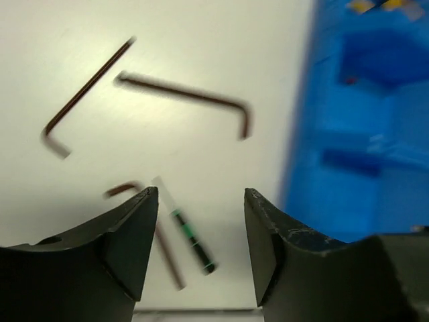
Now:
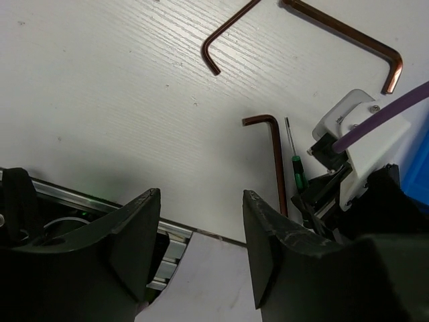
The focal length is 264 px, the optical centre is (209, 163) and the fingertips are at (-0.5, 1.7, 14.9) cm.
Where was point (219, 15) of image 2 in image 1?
[56, 101]
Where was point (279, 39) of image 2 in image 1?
[125, 113]
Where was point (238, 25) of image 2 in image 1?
[79, 107]
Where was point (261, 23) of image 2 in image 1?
[102, 103]
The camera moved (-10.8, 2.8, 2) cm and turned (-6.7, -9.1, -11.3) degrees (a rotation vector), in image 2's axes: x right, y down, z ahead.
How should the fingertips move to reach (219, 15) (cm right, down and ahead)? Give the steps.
Match in image 1: (56, 101)
Lens distortion: small
Corrected for the turn = (56, 101) rotated by (6.7, 9.1, 11.3) degrees = (120, 49)
Shift in x = 120 - 219 = -99 px
Pixels from centre = 120 - 209 = -89 px
Depth = (focal length * move right - pixels from centre * move ahead) / shift = (264 * (-10.8) - (-89) * 2) / (-99) = (-2851.2 - (-178)) / (-99) = -2673.2 / (-99) = 27.0 cm
Right of the camera: about 1.0 cm
Down from the camera: about -15.3 cm
Offset = (right, down, depth) - fingertips = (1.0, -15.3, 27.0) - (-0.5, 1.7, 14.9) = (1.5, -17.0, 12.1) cm
Is that point where the fingertips would close? no
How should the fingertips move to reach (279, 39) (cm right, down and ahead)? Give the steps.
Match in image 1: (125, 113)
Lens distortion: small
Corrected for the turn = (125, 113) rotated by (6.7, 9.1, 11.3) degrees = (181, 71)
Shift in x = 181 - 279 = -98 px
Pixels from centre = 181 - 209 = -28 px
Depth = (focal length * move right - pixels from centre * move ahead) / shift = (264 * (-10.8) - (-28) * 2) / (-98) = (-2851.2 - (-56)) / (-98) = -2795.2 / (-98) = 28.5 cm
Right of the camera: about 7.7 cm
Down from the camera: about -13.5 cm
Offset = (right, down, depth) - fingertips = (7.7, -13.5, 28.5) - (-0.5, 1.7, 14.9) = (8.2, -15.2, 13.6) cm
Is that point where the fingertips would close? no
